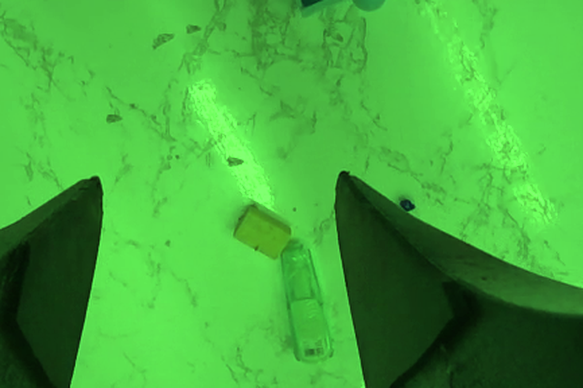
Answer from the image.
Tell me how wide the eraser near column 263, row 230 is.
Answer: The breadth of the eraser near column 263, row 230 is about 3.4cm.
